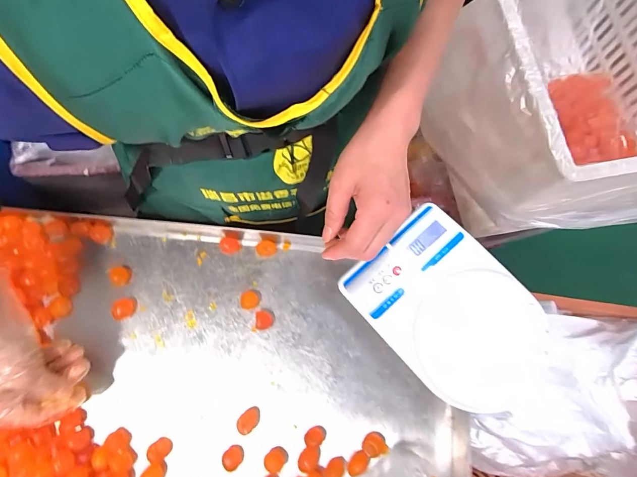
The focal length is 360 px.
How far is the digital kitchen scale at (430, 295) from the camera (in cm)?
38.8
